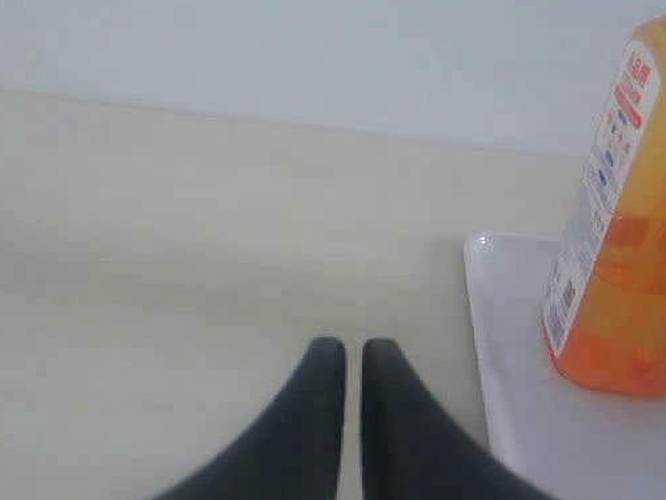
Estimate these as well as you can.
3D dist the spot at pixel (544, 166) to the spot at pixel (422, 248): 8.8 inches
3D dist the spot at pixel (421, 135) to the spot at pixel (552, 304): 11.6 inches
3D dist the spot at pixel (29, 300) to the spot at pixel (11, 75): 13.4 inches
the spot at pixel (422, 248) compared to the spot at pixel (11, 75), nearer: the spot at pixel (422, 248)
estimated depth of the spot at pixel (544, 166): 25.7 inches
the spot at pixel (421, 135) range from camera: 26.3 inches
the spot at pixel (552, 304) z-depth: 16.6 inches
